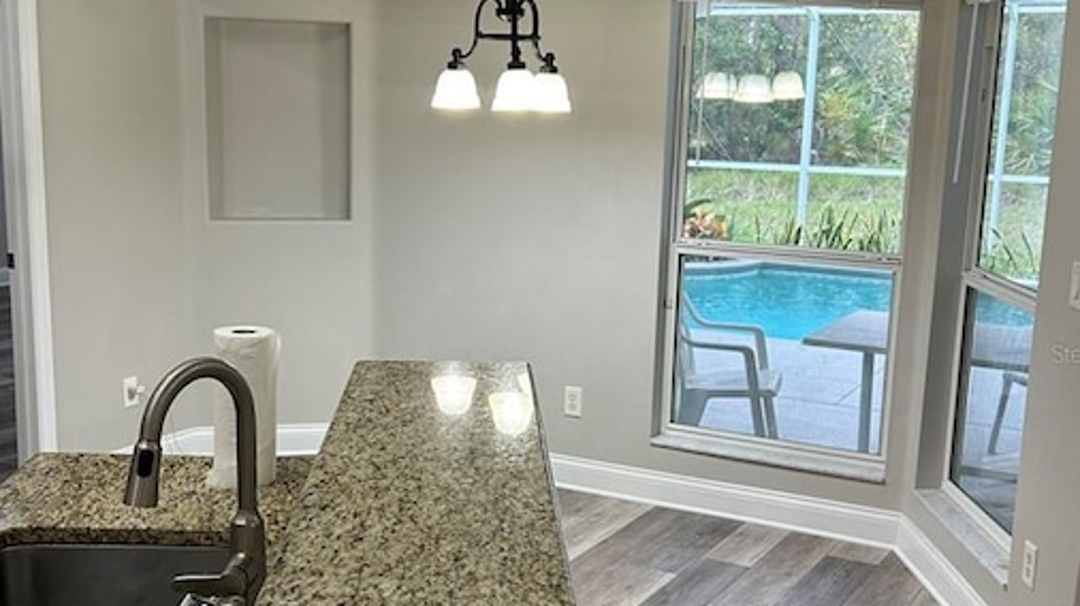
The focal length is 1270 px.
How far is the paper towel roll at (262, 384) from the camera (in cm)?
222.7
